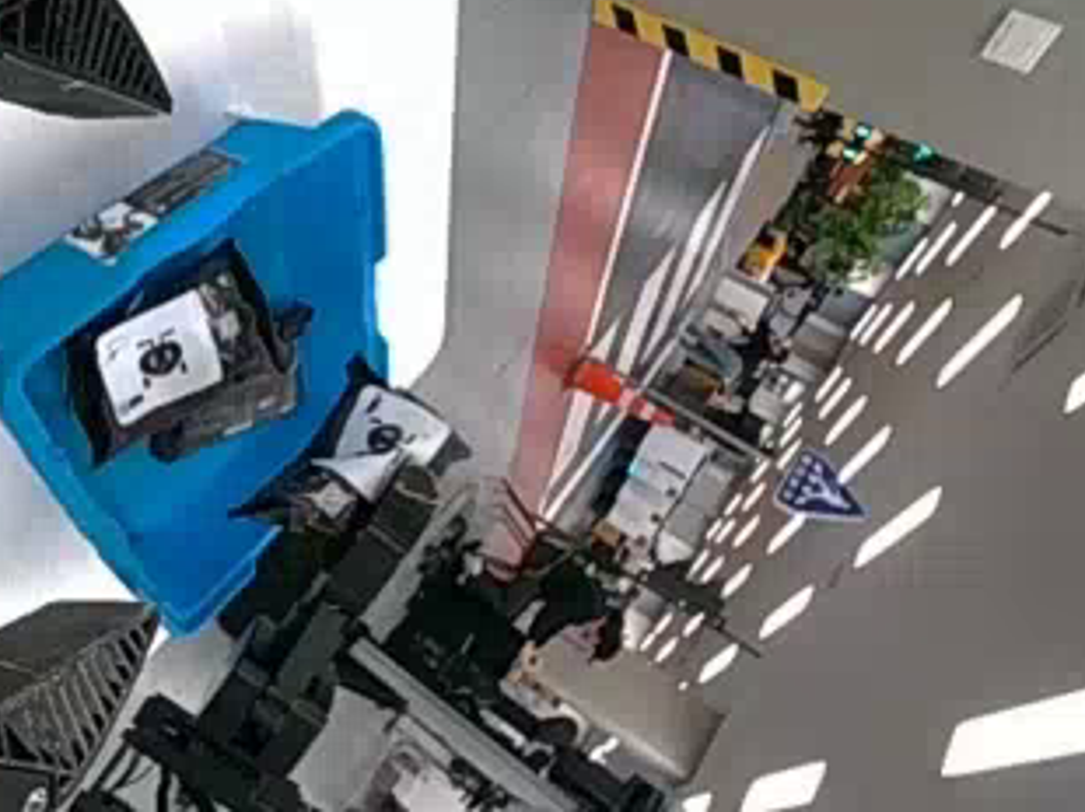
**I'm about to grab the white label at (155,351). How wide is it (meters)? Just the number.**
0.062

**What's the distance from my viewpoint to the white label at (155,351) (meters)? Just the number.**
0.404

